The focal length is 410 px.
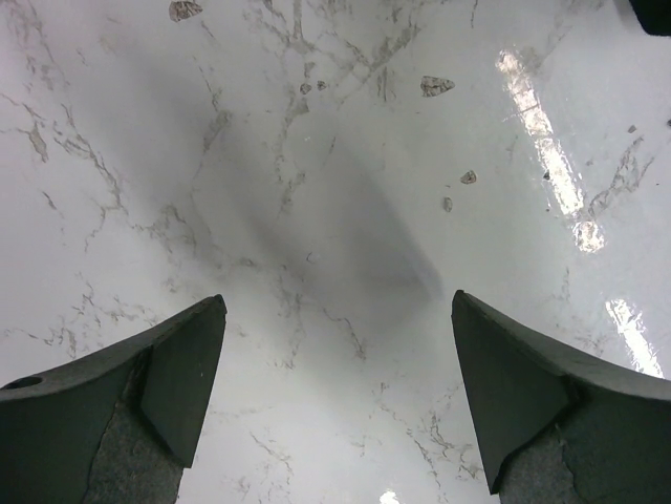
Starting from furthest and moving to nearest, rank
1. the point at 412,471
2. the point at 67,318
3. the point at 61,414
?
the point at 412,471 → the point at 67,318 → the point at 61,414

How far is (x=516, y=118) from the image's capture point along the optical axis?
13.9cm

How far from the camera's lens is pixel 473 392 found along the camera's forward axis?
0.414ft

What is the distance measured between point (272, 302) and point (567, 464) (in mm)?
118

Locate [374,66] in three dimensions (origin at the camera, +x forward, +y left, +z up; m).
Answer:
(0.135, -0.011, 0.062)

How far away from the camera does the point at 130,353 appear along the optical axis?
9.1 centimetres

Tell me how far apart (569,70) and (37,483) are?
0.555ft

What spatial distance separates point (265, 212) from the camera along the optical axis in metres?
0.154

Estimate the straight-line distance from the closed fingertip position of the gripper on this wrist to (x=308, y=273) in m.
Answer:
0.020

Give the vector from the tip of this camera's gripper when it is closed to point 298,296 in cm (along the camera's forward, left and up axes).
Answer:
(1.6, 1.6, 0.1)

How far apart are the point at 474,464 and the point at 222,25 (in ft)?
0.690

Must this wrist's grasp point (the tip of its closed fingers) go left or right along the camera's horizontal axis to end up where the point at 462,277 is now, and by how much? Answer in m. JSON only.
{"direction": "right", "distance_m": 0.049}

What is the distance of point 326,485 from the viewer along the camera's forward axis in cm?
20.1

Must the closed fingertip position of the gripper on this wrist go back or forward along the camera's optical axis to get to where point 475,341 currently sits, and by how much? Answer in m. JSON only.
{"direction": "back", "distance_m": 0.026}

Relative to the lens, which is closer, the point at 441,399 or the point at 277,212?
the point at 277,212

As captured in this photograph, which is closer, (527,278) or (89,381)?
(89,381)

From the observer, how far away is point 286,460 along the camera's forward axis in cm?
19.6

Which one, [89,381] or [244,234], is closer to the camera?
[89,381]

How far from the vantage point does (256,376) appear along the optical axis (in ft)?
0.590

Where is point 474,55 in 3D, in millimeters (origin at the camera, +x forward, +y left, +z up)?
(133, -43, 64)

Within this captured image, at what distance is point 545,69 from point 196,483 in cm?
23.5

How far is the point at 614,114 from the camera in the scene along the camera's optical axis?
0.450 feet

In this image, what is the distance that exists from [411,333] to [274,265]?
0.205ft

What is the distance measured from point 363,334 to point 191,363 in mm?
75

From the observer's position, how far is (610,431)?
62 mm

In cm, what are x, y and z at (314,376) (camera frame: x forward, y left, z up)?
(17.9, 1.2, -5.3)

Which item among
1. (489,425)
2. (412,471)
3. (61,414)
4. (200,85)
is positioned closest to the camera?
(61,414)
